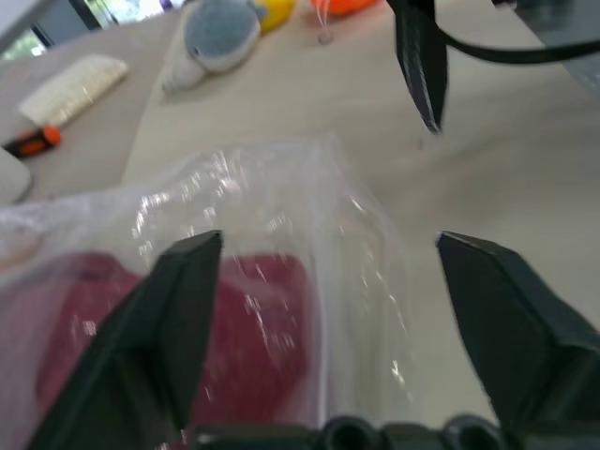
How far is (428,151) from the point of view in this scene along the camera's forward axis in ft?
0.78

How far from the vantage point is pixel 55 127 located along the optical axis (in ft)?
1.29

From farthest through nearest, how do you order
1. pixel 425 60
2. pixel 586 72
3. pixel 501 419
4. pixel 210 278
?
pixel 586 72, pixel 425 60, pixel 210 278, pixel 501 419

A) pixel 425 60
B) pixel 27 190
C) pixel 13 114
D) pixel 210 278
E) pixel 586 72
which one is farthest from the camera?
pixel 13 114

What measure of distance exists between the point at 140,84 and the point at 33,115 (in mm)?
117

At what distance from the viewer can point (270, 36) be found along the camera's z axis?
401 mm

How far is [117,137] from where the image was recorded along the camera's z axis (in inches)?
13.99

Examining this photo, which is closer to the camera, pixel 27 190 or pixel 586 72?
pixel 586 72

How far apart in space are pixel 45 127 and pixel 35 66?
254 mm

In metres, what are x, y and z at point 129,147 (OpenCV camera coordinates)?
(-0.154, -0.072, 0.337)

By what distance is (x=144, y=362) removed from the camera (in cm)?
6.4

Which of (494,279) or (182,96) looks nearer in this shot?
(494,279)

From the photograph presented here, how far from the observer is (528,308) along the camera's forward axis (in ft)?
0.21

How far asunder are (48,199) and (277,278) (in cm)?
26.0

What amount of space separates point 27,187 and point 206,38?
0.22 metres

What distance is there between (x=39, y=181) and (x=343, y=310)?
0.32m

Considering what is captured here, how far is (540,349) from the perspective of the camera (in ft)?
0.20

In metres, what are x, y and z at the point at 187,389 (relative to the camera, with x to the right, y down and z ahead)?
(-0.022, 0.033, 0.073)

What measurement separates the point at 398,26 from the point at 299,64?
0.677ft

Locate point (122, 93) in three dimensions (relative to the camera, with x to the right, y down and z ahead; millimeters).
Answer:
(-197, -149, 411)

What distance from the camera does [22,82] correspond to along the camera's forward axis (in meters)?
0.51

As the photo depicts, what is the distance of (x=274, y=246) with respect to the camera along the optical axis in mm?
218
